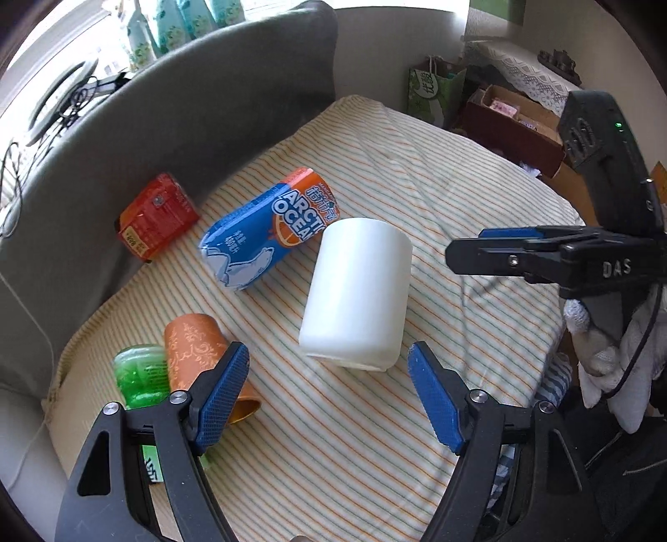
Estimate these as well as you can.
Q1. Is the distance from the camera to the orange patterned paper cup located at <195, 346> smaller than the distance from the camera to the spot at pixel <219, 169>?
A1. yes

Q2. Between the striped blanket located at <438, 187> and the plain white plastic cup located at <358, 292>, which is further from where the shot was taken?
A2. the striped blanket

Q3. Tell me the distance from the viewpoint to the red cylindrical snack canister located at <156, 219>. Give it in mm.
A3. 240 millimeters

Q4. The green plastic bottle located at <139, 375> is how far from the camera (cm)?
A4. 15.4 centimeters

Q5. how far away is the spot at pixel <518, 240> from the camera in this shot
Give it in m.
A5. 0.095 meters

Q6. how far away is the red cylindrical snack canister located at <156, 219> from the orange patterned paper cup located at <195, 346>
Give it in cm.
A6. 17.1 centimeters

